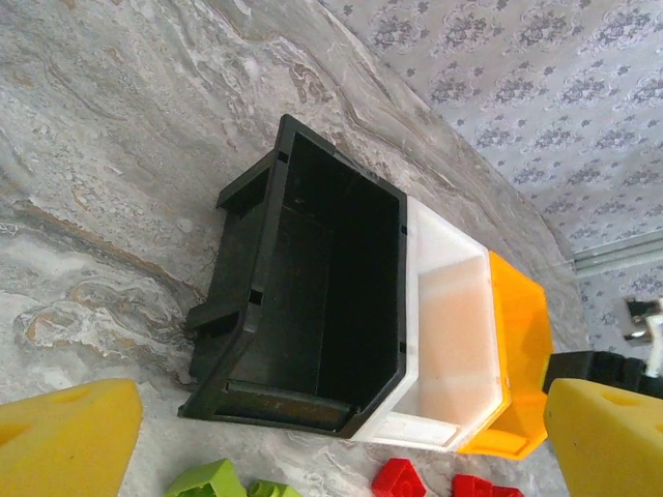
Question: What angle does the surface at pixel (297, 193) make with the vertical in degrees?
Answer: 1 deg.

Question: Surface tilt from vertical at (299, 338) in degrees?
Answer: 89 deg.

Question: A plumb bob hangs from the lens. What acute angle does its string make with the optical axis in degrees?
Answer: 46 deg.

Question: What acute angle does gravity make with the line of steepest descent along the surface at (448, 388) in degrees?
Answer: 4 deg.

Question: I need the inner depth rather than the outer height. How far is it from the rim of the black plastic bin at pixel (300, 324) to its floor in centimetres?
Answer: 7.7 centimetres.

